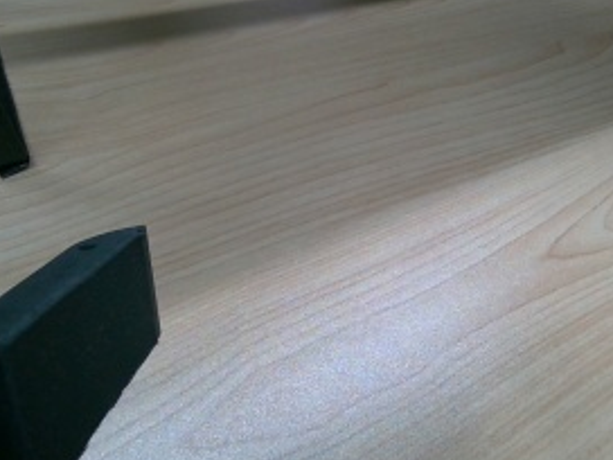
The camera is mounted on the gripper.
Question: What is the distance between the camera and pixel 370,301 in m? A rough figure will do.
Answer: I'd say 0.15 metres.

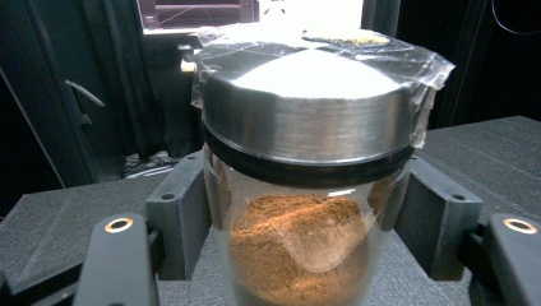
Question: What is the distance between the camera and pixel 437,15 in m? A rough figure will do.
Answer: I'd say 1.17 metres.

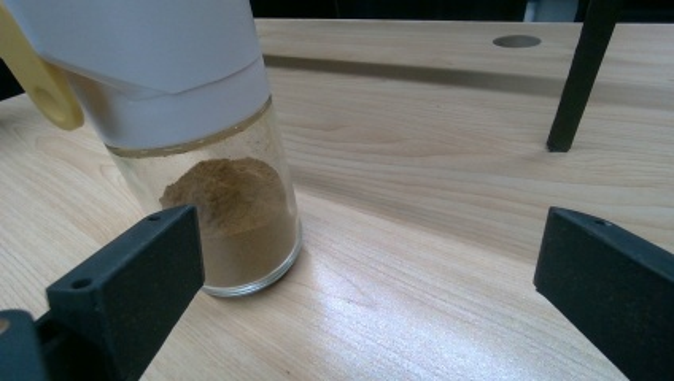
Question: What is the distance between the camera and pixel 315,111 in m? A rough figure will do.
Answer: I'd say 0.29 metres.

